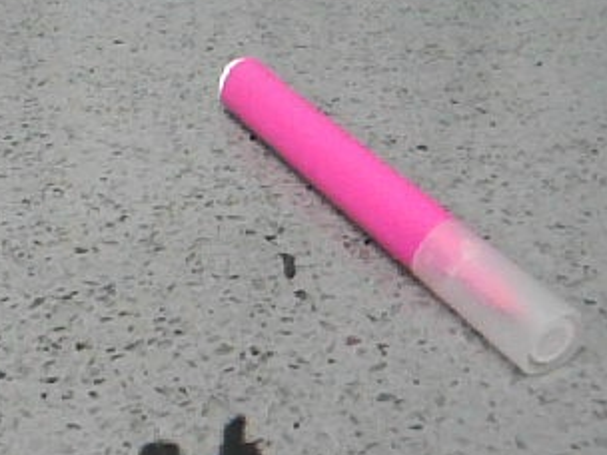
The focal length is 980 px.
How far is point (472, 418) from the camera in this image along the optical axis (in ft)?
0.609

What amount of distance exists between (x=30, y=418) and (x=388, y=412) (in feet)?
0.220

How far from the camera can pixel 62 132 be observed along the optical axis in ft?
0.892

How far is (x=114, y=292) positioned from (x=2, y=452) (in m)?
0.049

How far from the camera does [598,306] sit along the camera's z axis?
0.703 ft

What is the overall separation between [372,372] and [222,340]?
3.1 cm

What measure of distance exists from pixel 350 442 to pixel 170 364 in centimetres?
4.0

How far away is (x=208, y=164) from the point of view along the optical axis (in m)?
0.259

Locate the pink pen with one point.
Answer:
(386, 208)

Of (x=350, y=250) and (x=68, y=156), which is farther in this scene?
(x=68, y=156)

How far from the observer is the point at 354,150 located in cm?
23.8

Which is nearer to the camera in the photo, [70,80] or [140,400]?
[140,400]

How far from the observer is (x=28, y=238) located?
0.751 feet

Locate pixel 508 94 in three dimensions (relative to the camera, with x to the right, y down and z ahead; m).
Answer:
(0.059, -0.038, 0.294)

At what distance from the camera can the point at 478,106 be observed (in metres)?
0.288

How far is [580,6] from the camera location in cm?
34.9

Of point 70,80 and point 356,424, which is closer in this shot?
point 356,424

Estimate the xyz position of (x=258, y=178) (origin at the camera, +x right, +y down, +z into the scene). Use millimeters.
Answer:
(-12, -13, 254)
